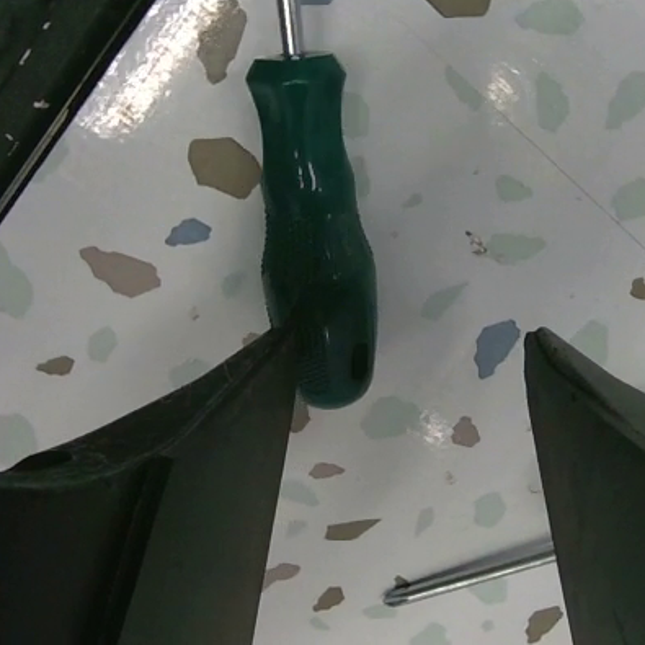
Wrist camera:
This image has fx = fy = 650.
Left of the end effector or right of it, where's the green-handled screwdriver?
left
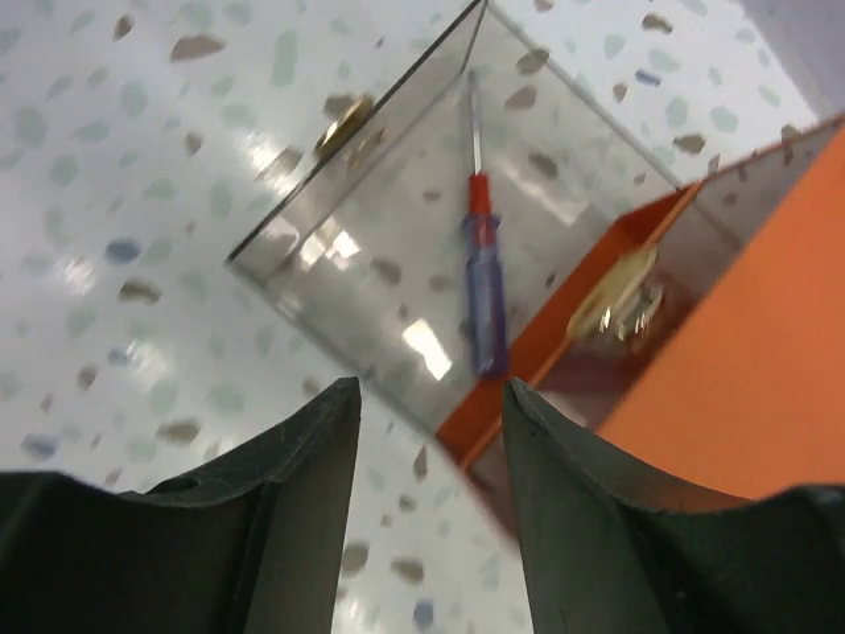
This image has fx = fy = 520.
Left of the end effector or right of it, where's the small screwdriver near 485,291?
right
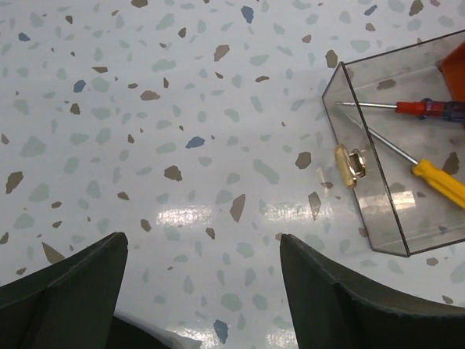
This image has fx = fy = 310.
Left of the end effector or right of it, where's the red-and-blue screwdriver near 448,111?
right
